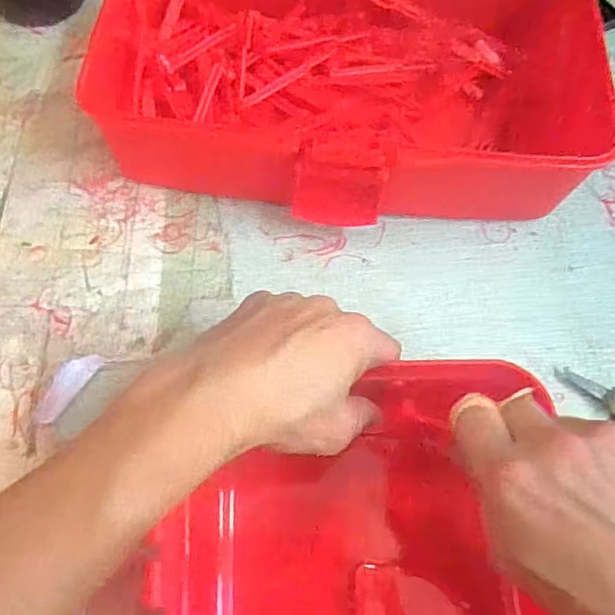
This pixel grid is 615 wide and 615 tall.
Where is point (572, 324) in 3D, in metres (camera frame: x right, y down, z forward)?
(0.187, 0.012, 0.411)

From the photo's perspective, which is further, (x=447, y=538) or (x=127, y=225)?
(x=127, y=225)

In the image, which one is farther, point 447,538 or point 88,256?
point 88,256

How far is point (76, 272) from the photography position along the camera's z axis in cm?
40.1

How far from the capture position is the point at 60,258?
1.323 ft

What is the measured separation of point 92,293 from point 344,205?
0.185m

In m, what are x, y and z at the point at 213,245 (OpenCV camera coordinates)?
(-0.069, -0.046, 0.416)

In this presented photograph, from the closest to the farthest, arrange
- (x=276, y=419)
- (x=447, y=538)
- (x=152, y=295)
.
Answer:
1. (x=276, y=419)
2. (x=447, y=538)
3. (x=152, y=295)

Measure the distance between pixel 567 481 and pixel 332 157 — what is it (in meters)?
0.225

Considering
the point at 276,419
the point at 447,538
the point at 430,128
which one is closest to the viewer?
the point at 276,419

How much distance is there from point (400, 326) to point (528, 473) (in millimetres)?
177

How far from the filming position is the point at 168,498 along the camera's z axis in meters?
0.229

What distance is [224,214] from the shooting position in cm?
42.6

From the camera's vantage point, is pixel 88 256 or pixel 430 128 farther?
pixel 430 128

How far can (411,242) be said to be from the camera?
1.401 ft

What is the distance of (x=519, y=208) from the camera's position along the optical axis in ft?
1.437

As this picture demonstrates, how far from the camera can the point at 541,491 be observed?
23.1 centimetres

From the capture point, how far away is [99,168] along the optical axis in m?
0.434

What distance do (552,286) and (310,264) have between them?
177 millimetres

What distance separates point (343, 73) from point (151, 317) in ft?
0.799

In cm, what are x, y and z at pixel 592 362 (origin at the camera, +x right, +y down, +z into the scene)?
(19.3, 3.7, 39.6)

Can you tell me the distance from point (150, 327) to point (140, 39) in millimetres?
215

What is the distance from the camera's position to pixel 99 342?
1.251ft
